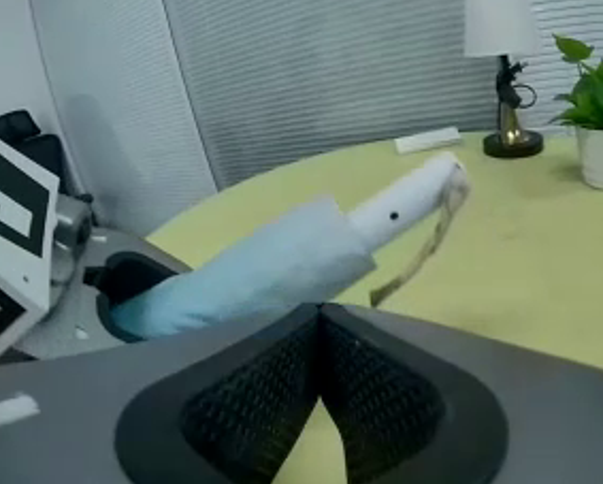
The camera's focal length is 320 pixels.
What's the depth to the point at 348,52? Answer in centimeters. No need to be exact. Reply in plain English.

I'd estimate 79 cm.

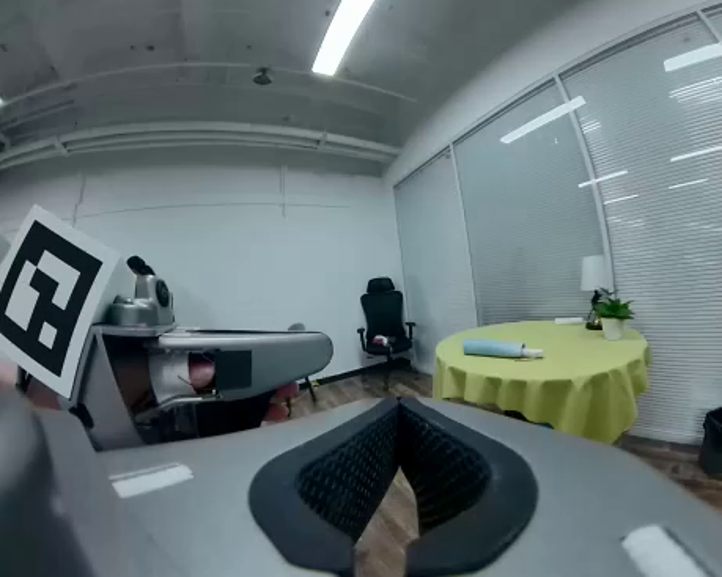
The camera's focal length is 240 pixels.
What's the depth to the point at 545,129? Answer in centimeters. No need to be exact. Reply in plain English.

I'd estimate 111 cm.

